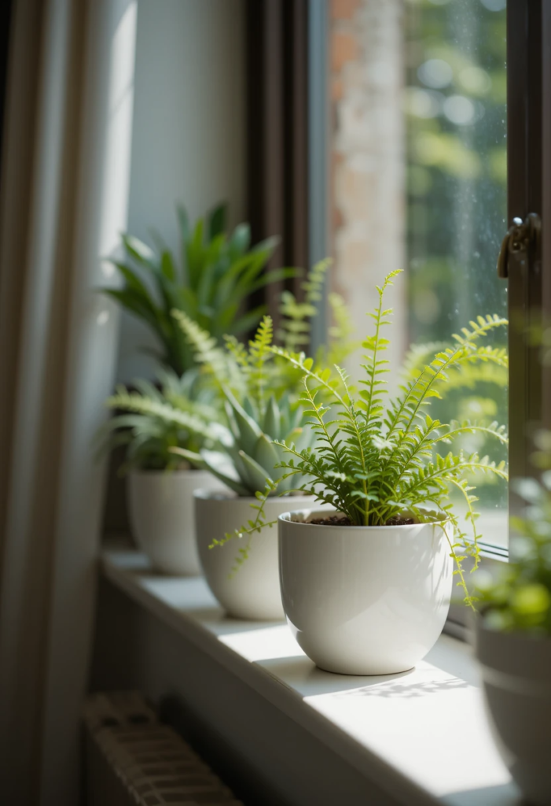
**The succulent plant near (248, 414) less wide than 30 cm?**
Yes.

**The brass window latch near (519, 242) is how far from the potted plant near (380, 507)?**
27.6 cm.

**Work out how long the potted plant near (380, 507) is.**
32.8 cm.

**Grasp planning: width of the small white planter near (365, 593)?**
13.8 cm.

**How wide does the brass window latch measure?**
3.3 cm.

**How much length does the fern plant near (391, 438) have?**
27.7 cm.

**How far back from the lens is the fern plant near (391, 438)?**
92.6 cm.

**Give the depth of the small white planter near (365, 593) relative to the camera.**
88.3 cm.

